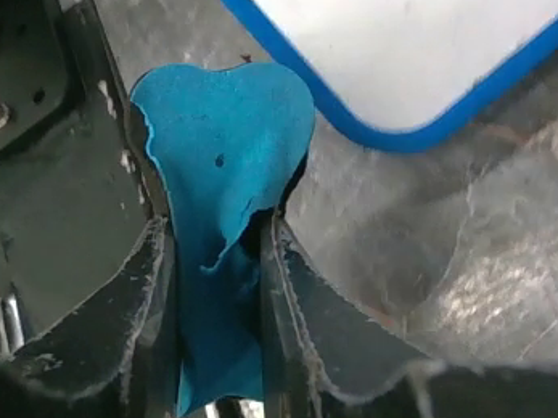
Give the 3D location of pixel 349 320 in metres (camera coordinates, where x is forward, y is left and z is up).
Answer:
(0.093, -0.009, -0.014)

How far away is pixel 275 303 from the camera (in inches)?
3.88

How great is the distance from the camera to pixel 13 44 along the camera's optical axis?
0.927ft

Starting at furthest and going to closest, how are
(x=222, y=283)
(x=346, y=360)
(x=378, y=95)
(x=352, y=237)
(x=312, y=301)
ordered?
1. (x=352, y=237)
2. (x=378, y=95)
3. (x=222, y=283)
4. (x=312, y=301)
5. (x=346, y=360)

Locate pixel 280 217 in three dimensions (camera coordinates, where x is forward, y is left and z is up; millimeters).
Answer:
(138, 0, -2)

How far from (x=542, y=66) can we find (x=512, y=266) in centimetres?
5.6

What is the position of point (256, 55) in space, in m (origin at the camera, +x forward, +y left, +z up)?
(0.235, 0.008, 0.053)

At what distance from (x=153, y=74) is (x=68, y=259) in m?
0.130

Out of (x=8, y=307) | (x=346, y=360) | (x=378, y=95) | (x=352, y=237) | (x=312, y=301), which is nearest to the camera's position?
(x=346, y=360)

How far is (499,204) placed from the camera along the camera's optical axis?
18.6cm

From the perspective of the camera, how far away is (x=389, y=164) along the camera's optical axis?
203mm

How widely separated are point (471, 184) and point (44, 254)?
0.150 meters

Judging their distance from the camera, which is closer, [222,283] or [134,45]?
[222,283]

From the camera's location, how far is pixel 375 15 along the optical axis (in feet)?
0.553

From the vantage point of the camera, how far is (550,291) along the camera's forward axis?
17.5 cm

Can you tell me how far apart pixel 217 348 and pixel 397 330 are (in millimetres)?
71

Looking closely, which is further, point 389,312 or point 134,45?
point 134,45

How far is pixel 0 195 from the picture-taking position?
0.269m

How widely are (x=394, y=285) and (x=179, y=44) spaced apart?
0.122 m

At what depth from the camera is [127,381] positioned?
0.067 meters

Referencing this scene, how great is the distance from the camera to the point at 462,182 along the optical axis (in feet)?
0.630

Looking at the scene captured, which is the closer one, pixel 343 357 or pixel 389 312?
pixel 343 357

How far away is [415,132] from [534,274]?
4.5 cm
